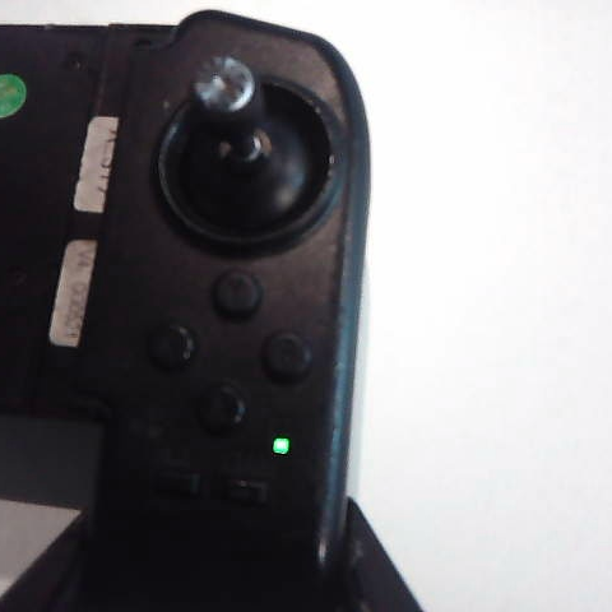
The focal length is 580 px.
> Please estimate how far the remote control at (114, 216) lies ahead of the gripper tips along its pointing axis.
1.3 inches
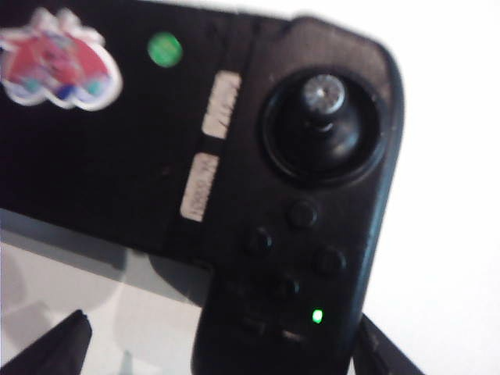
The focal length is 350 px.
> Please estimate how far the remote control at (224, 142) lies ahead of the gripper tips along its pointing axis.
1.2 inches
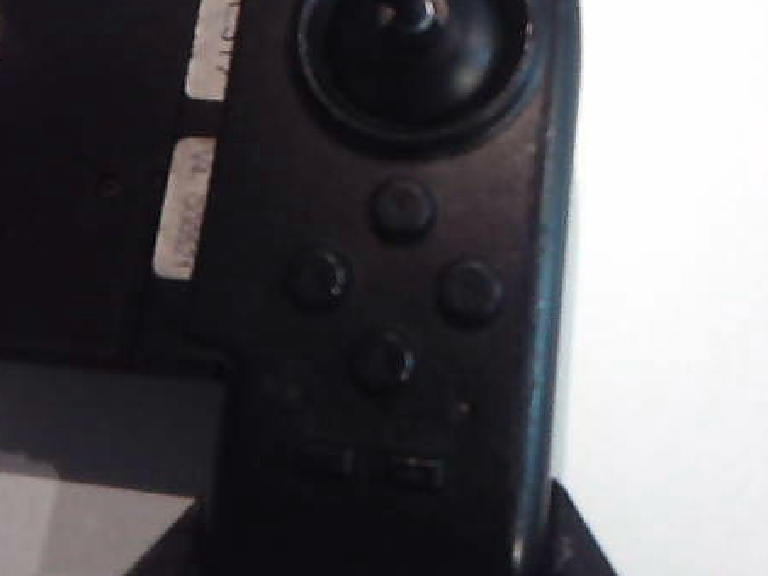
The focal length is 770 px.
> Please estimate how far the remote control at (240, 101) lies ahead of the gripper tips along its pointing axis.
1.4 inches
